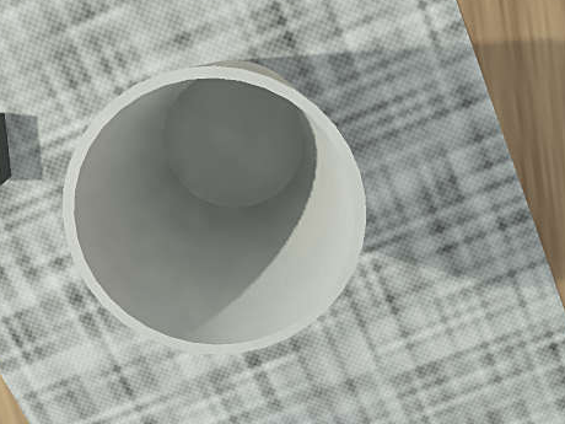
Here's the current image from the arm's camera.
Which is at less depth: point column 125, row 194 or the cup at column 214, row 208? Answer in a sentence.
Looking at point column 125, row 194 and the cup at column 214, row 208, the camera sits closer to point column 125, row 194.

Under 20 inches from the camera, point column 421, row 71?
yes

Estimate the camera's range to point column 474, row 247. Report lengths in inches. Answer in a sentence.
The distance from the camera to point column 474, row 247 comes out to 13 inches.

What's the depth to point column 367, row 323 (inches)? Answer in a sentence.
The camera depth at point column 367, row 323 is 14 inches.

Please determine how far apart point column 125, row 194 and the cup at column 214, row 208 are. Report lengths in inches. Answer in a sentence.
The cup at column 214, row 208 lies at a distance from point column 125, row 194 of about 2 inches.

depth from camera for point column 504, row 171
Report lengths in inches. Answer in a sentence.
The depth of point column 504, row 171 is 13 inches.

